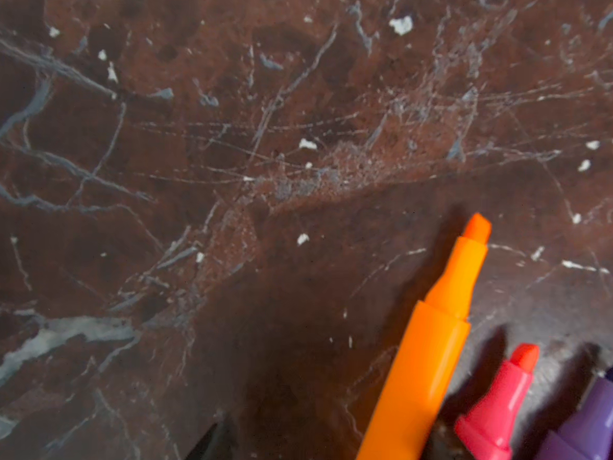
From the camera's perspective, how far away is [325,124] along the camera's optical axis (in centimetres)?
10.3

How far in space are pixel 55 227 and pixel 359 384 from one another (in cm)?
10.0

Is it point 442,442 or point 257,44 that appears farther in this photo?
point 257,44

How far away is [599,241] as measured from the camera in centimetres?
9.7

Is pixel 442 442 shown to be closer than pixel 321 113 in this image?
Yes

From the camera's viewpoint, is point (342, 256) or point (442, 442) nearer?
point (442, 442)

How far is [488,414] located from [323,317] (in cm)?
5.1

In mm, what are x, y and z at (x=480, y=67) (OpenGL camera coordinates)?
(51, 44, -100)

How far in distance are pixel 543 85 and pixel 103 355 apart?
0.489 ft

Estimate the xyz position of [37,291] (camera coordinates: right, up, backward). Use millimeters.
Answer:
(-79, -17, -109)

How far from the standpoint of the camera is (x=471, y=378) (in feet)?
0.327

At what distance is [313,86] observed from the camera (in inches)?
4.08

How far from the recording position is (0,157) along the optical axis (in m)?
0.110

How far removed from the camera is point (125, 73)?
0.108m

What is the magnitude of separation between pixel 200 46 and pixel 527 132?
98mm

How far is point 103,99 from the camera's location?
10.8 centimetres

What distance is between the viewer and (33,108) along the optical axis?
0.109m

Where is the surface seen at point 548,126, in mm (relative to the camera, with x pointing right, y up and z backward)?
(70, 28, -98)

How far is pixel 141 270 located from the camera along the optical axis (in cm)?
10.7

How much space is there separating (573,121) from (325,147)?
0.073 meters

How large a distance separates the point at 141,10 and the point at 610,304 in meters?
0.159
